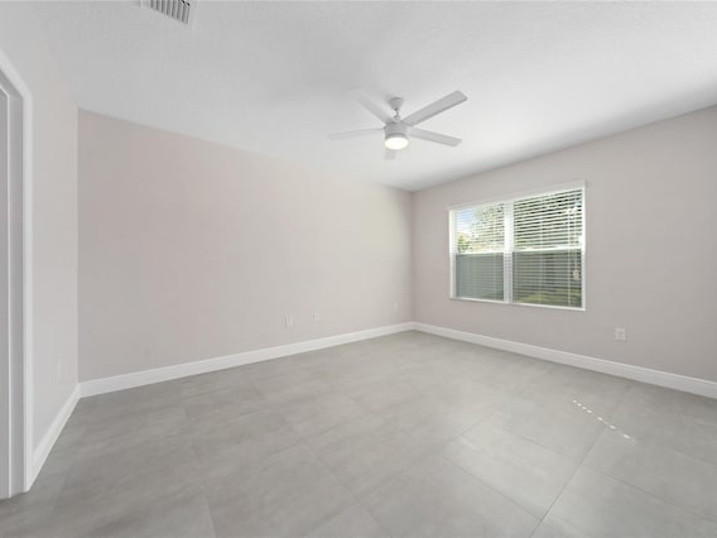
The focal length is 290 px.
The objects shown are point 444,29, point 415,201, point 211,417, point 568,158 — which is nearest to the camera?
point 444,29

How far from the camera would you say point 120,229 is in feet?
9.24

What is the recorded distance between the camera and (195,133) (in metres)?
3.11

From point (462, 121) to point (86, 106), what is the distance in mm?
3442

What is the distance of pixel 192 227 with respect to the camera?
10.5 feet

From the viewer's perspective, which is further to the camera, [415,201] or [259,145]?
[415,201]

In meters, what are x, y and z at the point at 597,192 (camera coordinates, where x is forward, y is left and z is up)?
(3.21, -2.66, 0.85)

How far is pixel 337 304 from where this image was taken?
444 cm

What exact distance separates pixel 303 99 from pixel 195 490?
9.12 feet

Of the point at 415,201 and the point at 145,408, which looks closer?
the point at 145,408

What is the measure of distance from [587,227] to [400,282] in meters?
2.80

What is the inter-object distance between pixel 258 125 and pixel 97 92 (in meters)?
1.24

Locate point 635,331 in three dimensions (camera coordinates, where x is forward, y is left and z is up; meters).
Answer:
(2.95, -2.84, -0.64)

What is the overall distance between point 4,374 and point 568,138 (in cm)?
484

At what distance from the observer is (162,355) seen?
3.02 metres

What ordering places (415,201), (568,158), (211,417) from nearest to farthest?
(211,417), (568,158), (415,201)

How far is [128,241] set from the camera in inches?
112

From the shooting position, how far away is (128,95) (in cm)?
243

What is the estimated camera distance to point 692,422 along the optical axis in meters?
2.11

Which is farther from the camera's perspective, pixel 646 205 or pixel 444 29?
pixel 646 205

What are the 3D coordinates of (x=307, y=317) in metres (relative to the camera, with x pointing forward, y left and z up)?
(4.11, 0.72, -0.69)

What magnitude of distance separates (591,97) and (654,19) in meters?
0.79

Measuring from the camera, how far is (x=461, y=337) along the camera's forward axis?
4609 mm
